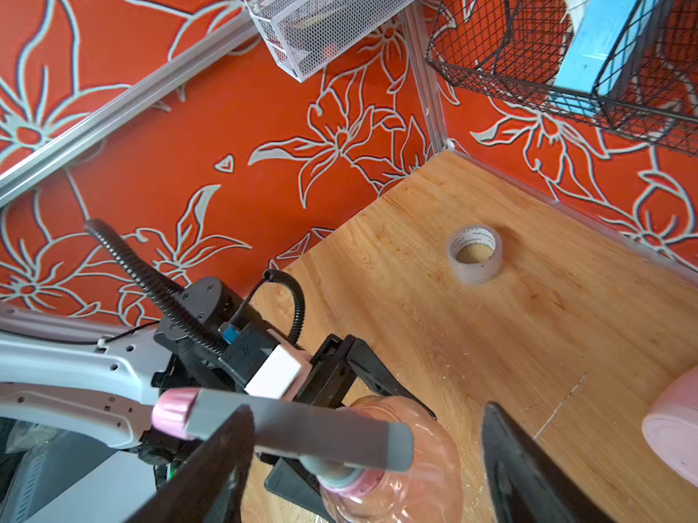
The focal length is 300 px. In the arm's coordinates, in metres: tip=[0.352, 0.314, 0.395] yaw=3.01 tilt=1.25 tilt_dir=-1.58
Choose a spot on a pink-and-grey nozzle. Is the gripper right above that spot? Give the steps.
Pink-and-grey nozzle: pixel (302, 435)
Going straight down, the gripper lands at: (382, 430)
Error right in the picture ≈ -0.024 m
Error up in the picture ≈ -0.002 m
Picture right, in the arm's axes = (cos(yaw), sin(yaw)) = (cos(3.01), sin(3.01)) = (-0.991, 0.131)
Picture up, in the arm's axes = (-sin(yaw), cos(yaw)) = (-0.131, -0.991)
Move = error right × picture right + error up × picture up = -0.024 × (-0.991, 0.131) + (-0.002) × (-0.131, -0.991) = (0.024, -0.001) m
Target = tip + move = (0.352, 0.314) + (0.024, -0.001) = (0.376, 0.313) m
Length of the move = √(0.024² + (-0.001)²) = 0.024 m
Lined up (within 0.02 m)? 0.024 ≥ 0.02, so no
